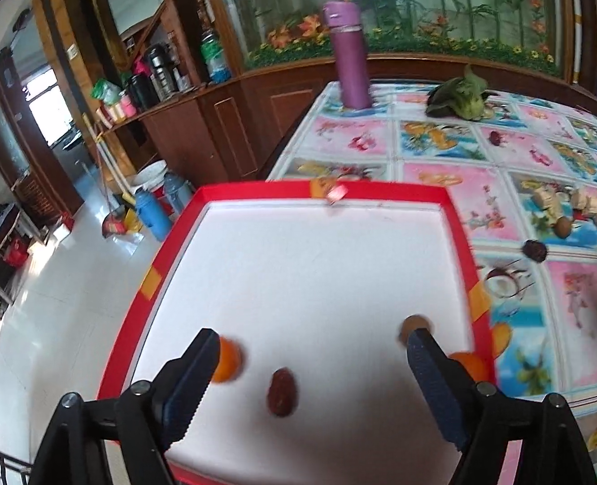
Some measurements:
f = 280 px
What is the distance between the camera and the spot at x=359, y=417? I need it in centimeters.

13.7 cm

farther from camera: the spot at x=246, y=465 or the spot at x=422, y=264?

the spot at x=422, y=264

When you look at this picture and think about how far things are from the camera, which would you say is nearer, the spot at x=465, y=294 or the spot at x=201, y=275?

the spot at x=465, y=294

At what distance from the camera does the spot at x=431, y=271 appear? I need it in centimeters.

20.2 cm

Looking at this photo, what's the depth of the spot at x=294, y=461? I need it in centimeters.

12.4 cm

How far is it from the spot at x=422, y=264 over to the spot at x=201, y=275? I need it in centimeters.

19.1 cm

